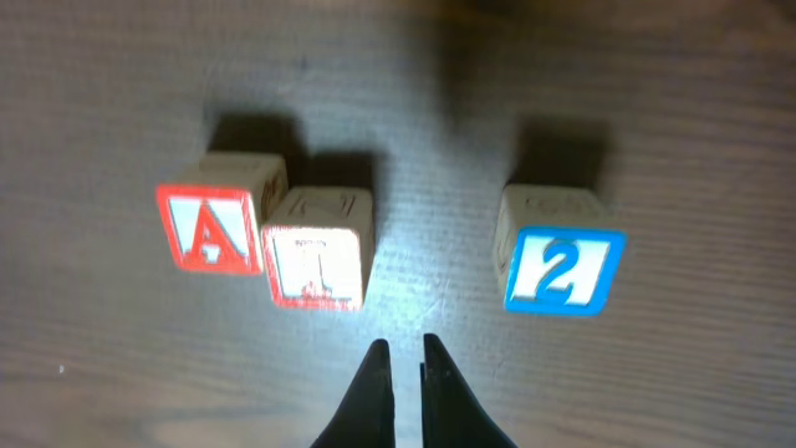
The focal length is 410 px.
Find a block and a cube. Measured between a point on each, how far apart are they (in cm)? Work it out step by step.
Block: at (560, 248), depth ≈ 11.3 cm
Cube: at (319, 225), depth ≈ 11.9 cm
Gap across the image ≈ 6.9 cm
Depth gap = 11.9 − 11.3 = 0.6 cm
Straight-line distance = √(gap across the image² + depth gap²) = √(6.9² + 0.6²) = 6.9 cm
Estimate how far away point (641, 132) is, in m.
0.125
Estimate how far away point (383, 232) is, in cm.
14.9
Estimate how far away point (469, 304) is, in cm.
16.2
